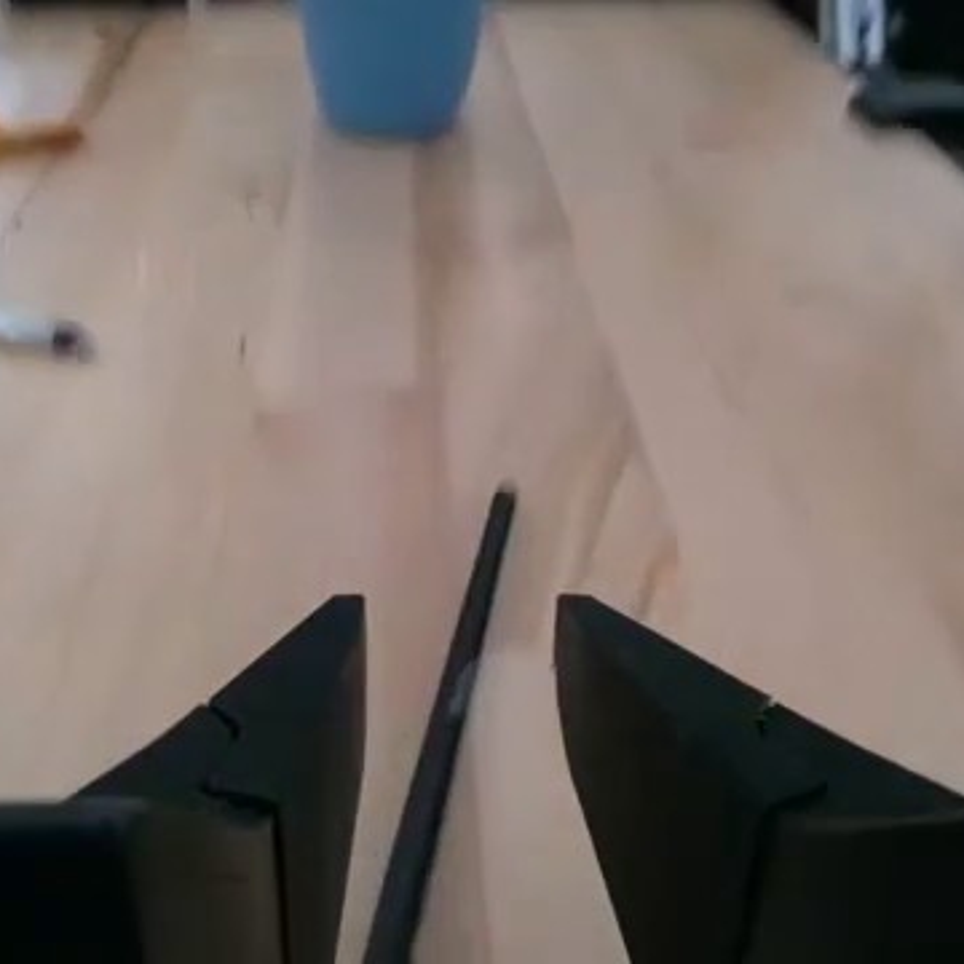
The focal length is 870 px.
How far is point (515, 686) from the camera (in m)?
0.155
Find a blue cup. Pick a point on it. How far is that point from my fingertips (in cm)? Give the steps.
Where the fingertips would meet: at (465, 641), depth ≈ 11.0 cm
Blue cup: at (392, 49), depth ≈ 30.3 cm
Ahead = object depth − fingertip depth = 30.3 − 11.0 = 19.3 cm
Right of the fingertips ≈ -0.7 cm
Down from the fingertips ≈ -17.3 cm
Total distance = √(ahead² + right² + down²) = √(19.3² + (-0.7)² + (-17.3)²) = 25.9 cm
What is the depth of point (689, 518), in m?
0.186
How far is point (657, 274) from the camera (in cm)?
25.9
